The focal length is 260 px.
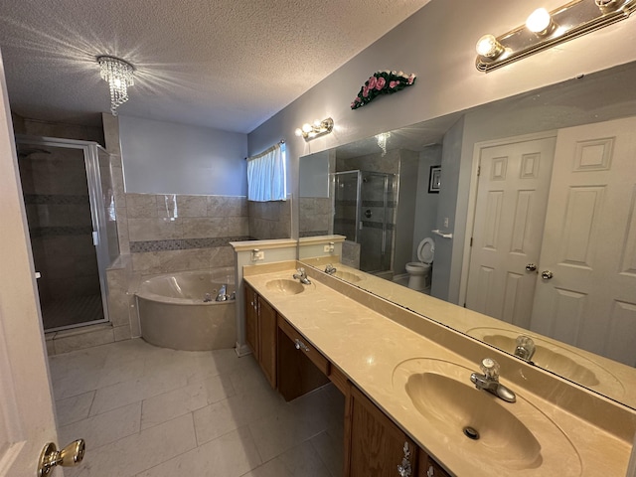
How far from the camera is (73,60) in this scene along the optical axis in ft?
6.05

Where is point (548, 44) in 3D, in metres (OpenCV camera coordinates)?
(0.80, -0.68, 0.90)

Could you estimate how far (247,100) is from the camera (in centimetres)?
254

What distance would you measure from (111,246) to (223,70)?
2.36 m

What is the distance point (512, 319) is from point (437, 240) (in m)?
0.47

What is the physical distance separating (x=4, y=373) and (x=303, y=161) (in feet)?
7.47

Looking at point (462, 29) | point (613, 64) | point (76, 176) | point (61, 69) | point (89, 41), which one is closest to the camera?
point (613, 64)

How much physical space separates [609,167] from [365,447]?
1.29 meters

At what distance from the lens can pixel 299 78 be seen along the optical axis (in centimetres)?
208

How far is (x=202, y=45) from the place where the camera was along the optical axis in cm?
167

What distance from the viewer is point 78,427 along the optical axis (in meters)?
1.67

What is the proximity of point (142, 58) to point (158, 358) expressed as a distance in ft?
8.18

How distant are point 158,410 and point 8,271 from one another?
1.89 meters

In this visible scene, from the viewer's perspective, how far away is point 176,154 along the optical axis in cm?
336

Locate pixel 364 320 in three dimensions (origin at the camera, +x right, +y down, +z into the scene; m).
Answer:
(0.27, 0.48, 1.50)

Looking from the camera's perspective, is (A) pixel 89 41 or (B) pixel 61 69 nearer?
(A) pixel 89 41

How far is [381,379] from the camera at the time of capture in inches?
39.1

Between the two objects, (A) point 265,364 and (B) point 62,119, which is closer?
(A) point 265,364

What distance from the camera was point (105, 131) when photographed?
2.96 meters

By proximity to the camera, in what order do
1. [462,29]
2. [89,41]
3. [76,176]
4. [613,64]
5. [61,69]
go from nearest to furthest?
1. [613,64]
2. [462,29]
3. [89,41]
4. [61,69]
5. [76,176]

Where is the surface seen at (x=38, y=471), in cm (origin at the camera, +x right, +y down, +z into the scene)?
(-52, 43, 48)

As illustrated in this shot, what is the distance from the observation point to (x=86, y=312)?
2.96 meters

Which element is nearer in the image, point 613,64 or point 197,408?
point 613,64
